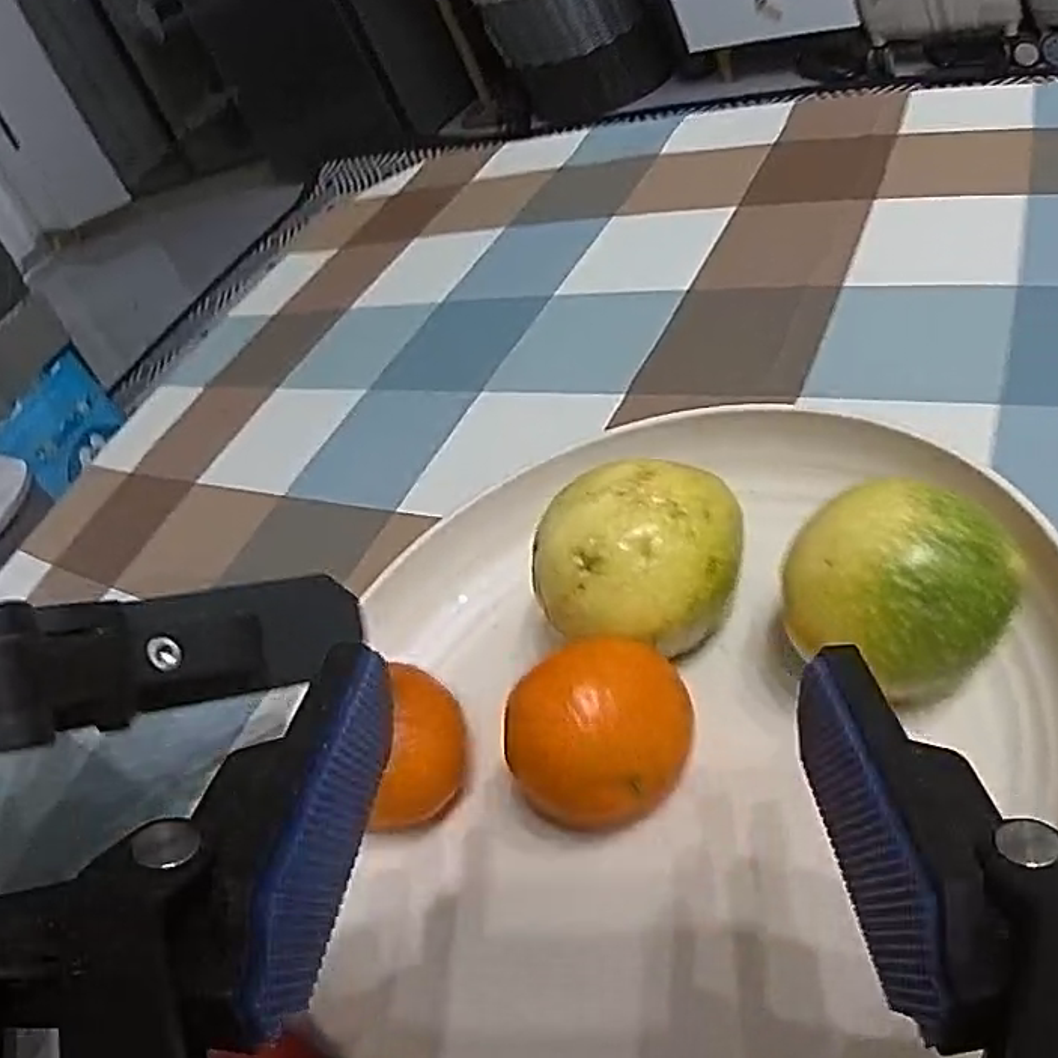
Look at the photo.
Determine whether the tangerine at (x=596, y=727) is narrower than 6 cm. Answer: Yes.
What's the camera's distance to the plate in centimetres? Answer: ~16.6 cm.
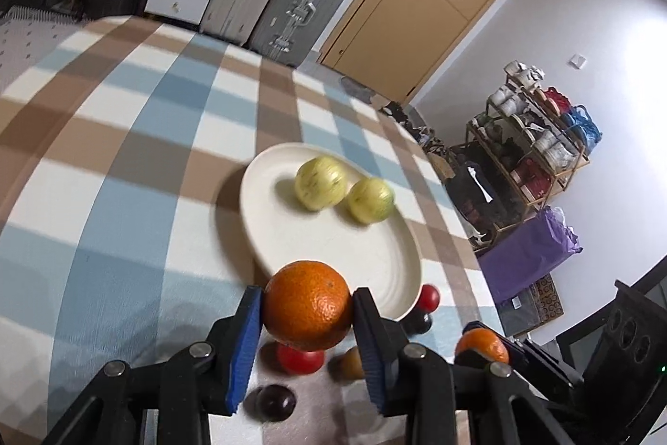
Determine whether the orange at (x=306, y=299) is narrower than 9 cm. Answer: Yes.
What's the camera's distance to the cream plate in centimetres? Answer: ~29.9 cm.
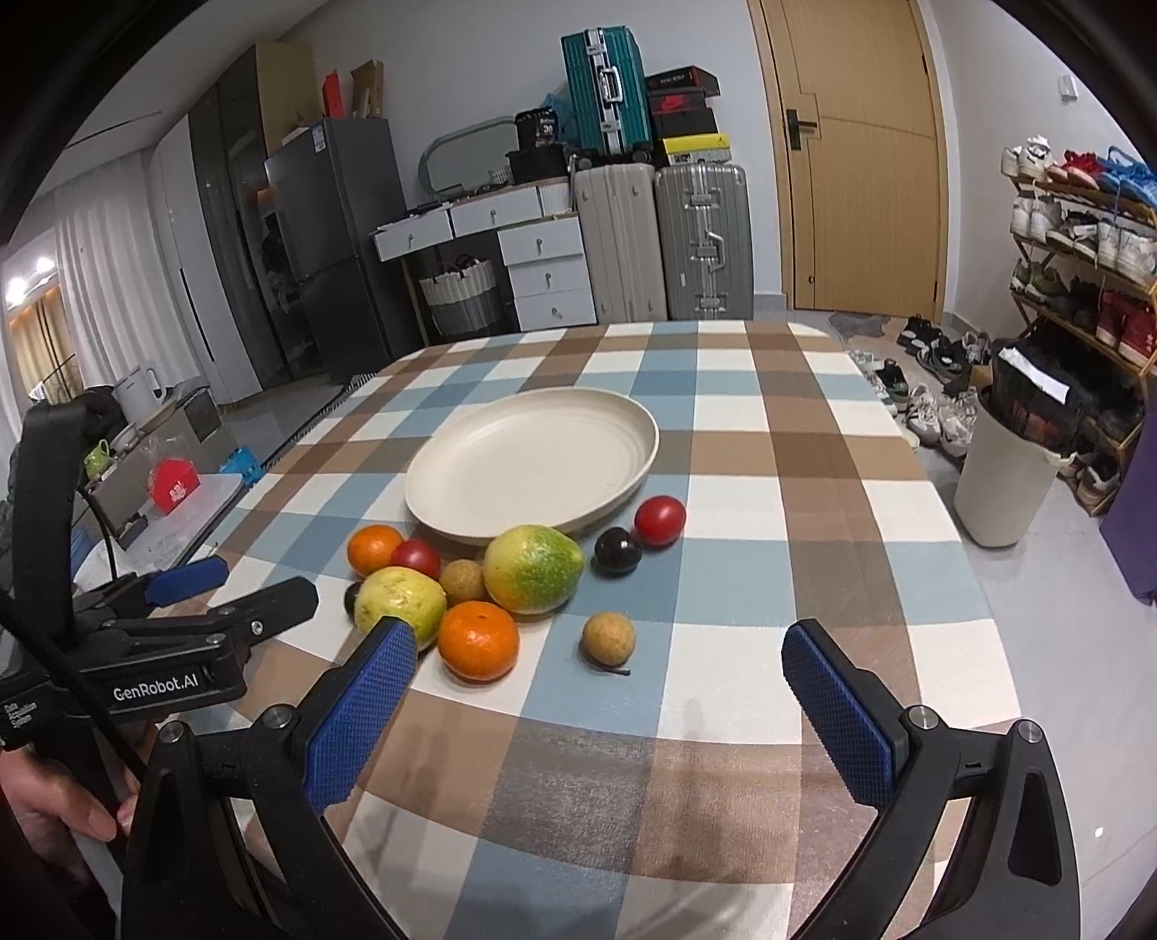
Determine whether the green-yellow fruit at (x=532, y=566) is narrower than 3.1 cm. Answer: No.
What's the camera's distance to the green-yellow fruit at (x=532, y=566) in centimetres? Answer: ~21.6 cm.
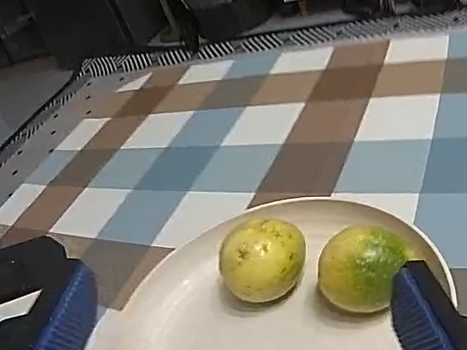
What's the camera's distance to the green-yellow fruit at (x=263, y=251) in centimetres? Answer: ~29.2 cm.
